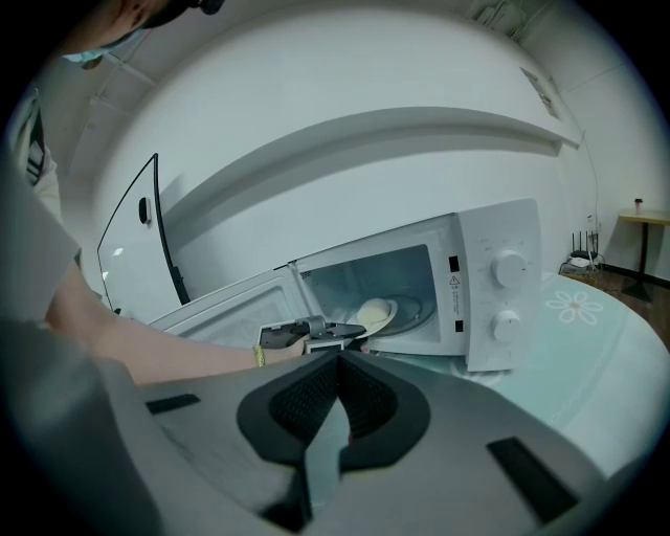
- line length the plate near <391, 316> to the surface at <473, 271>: 203 millimetres
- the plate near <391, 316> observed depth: 326 millimetres
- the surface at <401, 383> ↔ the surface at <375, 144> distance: 891 millimetres
